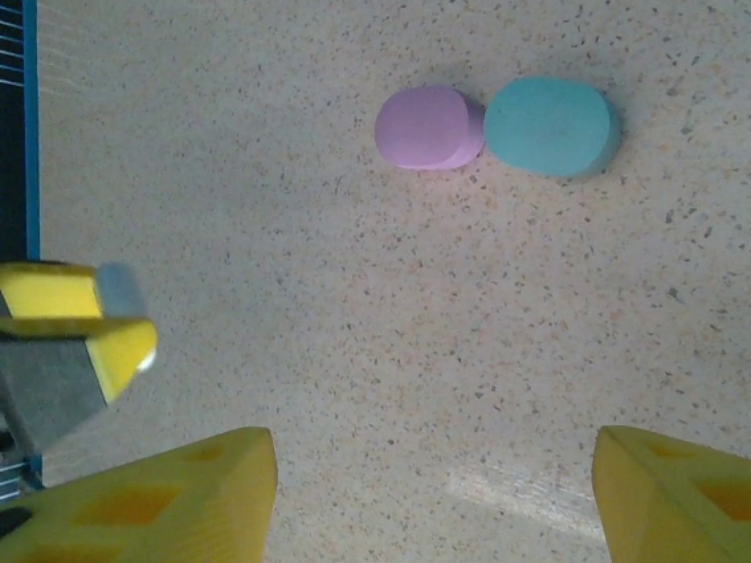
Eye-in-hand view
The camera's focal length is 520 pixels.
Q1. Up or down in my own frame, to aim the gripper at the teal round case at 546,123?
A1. up

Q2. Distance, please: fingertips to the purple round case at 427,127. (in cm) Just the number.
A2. 19.4

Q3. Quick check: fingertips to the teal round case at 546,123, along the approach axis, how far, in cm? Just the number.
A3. 15.7

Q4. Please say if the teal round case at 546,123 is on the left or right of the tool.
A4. right

